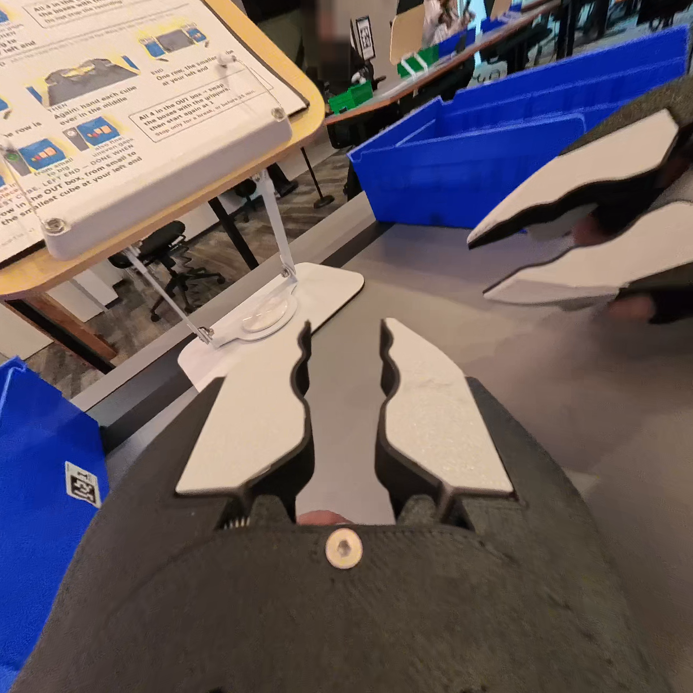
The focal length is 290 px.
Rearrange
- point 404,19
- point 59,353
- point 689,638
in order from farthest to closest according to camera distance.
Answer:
point 59,353 → point 404,19 → point 689,638

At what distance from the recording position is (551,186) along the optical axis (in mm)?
148

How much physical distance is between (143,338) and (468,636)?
9.119 feet

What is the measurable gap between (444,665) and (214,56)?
0.417 meters

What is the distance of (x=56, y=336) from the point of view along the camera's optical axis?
1.408m

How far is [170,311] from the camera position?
8.245 ft

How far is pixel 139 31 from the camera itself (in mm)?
262

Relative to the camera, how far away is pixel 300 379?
97 mm

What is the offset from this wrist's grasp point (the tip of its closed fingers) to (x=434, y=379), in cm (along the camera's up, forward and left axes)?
(-2.1, -5.1, -2.8)

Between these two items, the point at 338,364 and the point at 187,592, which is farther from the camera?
the point at 338,364

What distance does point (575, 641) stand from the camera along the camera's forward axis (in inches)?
1.56

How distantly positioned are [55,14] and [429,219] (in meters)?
0.400

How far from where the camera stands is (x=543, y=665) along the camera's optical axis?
1.49 inches

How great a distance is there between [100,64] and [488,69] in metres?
5.025

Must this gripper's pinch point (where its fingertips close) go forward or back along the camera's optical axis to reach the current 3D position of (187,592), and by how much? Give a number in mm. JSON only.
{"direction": "back", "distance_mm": 99}

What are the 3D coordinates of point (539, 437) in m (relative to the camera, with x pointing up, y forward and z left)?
(-0.052, 0.168, -0.111)

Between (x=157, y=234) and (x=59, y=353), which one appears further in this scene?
(x=59, y=353)

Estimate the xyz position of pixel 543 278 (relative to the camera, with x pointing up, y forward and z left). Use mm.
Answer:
(33, 142, -96)

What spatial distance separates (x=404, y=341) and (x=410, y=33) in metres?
2.906

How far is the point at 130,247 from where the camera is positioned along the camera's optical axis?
0.759ft

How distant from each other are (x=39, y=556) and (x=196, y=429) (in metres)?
0.162

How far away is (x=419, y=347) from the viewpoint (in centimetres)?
10.6

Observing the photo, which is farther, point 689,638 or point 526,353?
point 526,353

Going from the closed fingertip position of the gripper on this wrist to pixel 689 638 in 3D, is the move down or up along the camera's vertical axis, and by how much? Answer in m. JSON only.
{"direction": "down", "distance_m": 0.116}

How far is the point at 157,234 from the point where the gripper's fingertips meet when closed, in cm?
266.3

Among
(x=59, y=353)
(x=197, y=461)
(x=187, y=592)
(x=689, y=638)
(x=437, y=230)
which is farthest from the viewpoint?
(x=59, y=353)

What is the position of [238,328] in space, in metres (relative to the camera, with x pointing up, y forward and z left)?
(0.023, 0.366, 0.136)
